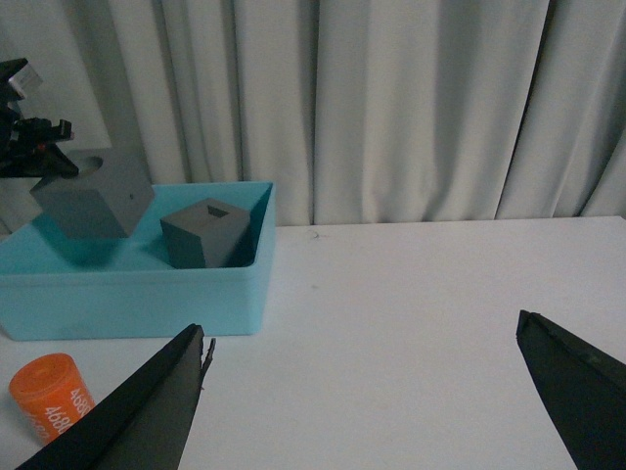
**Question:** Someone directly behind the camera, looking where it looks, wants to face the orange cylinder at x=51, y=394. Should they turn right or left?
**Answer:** left

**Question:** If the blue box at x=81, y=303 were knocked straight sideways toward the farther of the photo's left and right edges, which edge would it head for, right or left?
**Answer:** right

